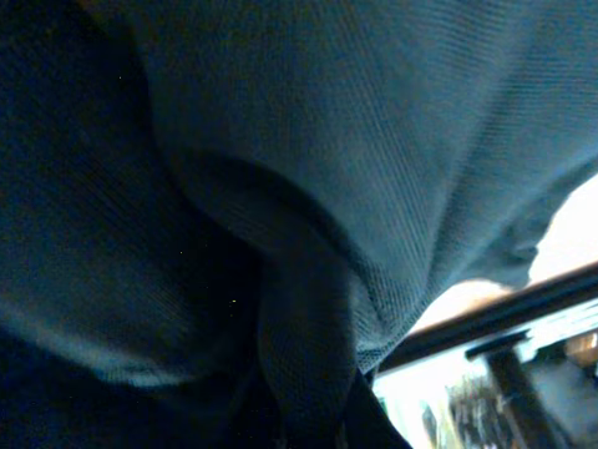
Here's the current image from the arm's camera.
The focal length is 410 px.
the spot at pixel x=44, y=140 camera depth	7.2 cm
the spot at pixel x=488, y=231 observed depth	15.7 cm
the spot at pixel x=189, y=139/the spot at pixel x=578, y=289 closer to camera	the spot at pixel x=189, y=139
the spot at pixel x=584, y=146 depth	15.4 cm
